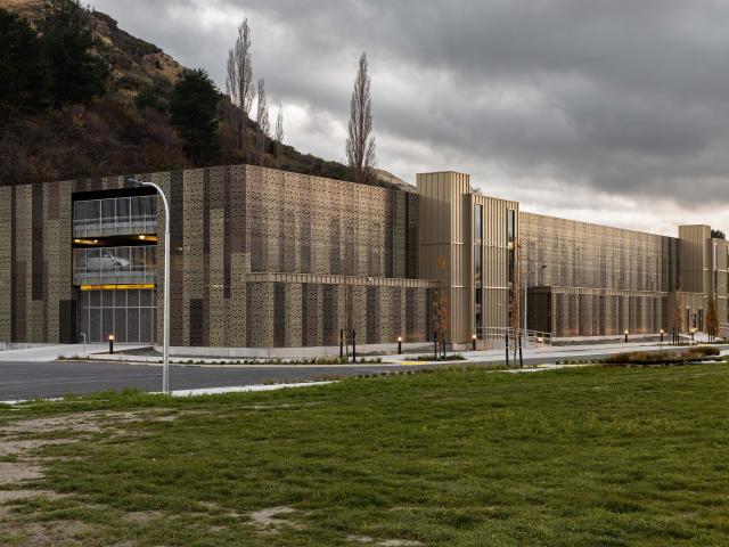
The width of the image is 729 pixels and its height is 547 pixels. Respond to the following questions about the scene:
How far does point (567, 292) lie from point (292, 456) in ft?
225

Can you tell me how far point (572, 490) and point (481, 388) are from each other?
14.5m

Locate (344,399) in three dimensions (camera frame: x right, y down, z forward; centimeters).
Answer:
(-50, 318, 2273)

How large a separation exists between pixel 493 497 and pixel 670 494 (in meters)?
2.19

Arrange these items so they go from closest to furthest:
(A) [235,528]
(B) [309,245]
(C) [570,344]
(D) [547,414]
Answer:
(A) [235,528] < (D) [547,414] < (B) [309,245] < (C) [570,344]

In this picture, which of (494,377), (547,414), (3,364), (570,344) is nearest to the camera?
(547,414)

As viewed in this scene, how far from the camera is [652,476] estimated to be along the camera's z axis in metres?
12.1

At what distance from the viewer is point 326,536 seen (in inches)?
366

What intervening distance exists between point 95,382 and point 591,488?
24.3 m

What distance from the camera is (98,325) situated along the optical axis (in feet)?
202

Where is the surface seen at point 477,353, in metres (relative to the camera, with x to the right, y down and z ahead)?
(7.21, 5.11, 57.22)

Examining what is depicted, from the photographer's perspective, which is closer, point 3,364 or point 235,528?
point 235,528

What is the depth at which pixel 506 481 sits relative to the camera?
1187 cm

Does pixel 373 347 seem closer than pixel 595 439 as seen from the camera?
No

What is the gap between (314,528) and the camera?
955 centimetres

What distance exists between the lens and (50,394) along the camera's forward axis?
2670 cm

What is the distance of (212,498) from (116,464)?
2.73m

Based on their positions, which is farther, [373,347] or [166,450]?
[373,347]

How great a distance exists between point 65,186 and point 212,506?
178ft

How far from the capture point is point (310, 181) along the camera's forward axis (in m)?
58.3

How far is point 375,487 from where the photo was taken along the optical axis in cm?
1147

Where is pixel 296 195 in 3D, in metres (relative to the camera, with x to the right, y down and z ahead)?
(-4.30, -4.95, 57.03)

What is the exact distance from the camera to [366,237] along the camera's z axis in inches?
2462
